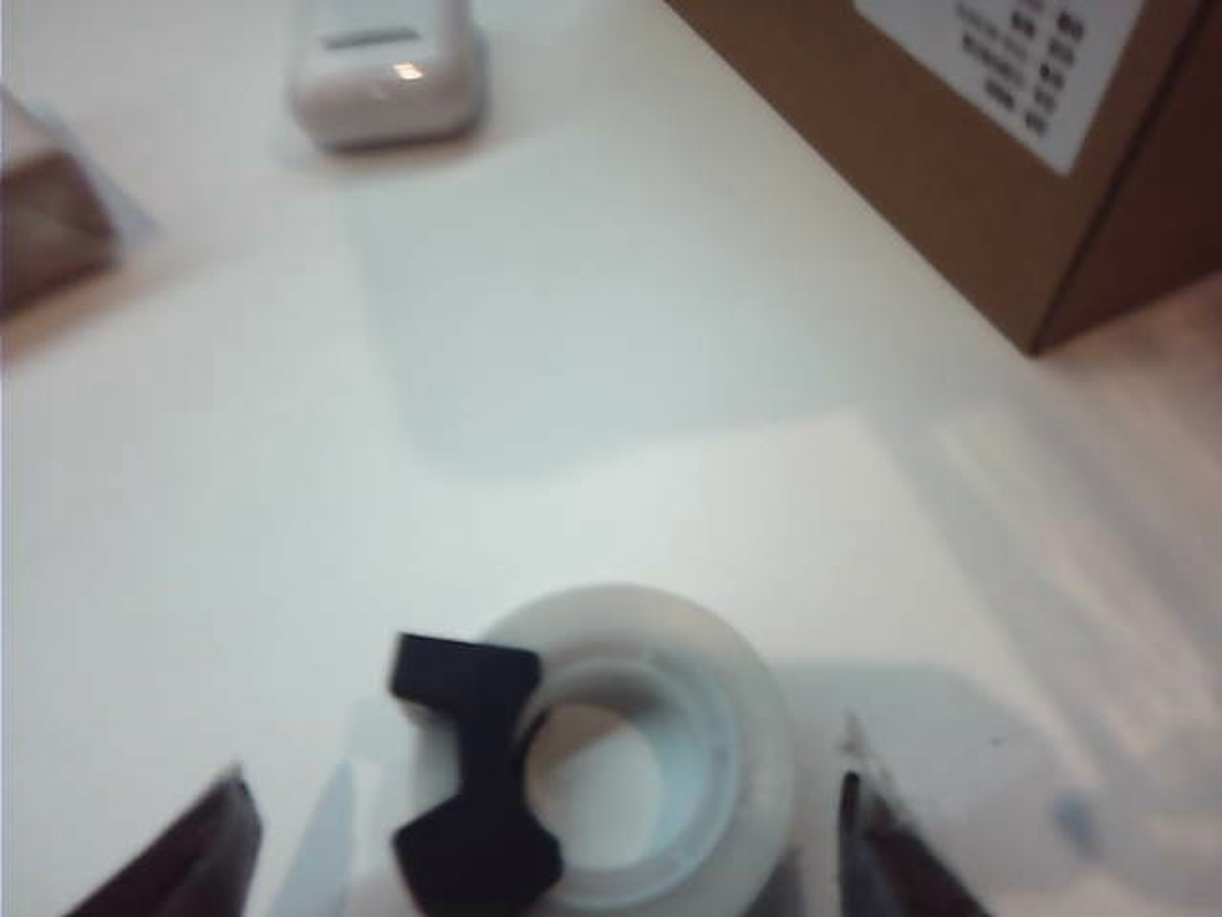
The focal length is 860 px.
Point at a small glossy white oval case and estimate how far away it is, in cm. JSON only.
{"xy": [388, 71], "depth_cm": 19.1}
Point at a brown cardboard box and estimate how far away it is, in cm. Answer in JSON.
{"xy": [1054, 253], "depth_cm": 14.3}
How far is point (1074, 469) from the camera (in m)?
0.149
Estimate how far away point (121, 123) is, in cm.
22.0
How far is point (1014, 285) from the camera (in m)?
0.155
